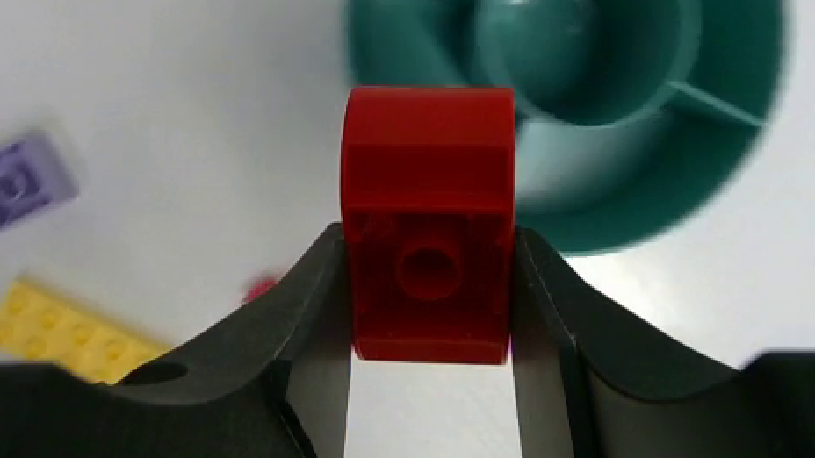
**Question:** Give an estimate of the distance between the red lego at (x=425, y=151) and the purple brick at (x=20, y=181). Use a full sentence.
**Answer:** The direct distance between the red lego at (x=425, y=151) and the purple brick at (x=20, y=181) works out to 0.240 m.

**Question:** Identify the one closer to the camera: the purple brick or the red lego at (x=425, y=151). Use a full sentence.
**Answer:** Depth-wise, of the purple brick and the red lego at (x=425, y=151), the nearer is the red lego.

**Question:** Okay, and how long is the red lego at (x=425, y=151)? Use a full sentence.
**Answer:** Measured along its longest side, the red lego at (x=425, y=151) is about 0.054 m.

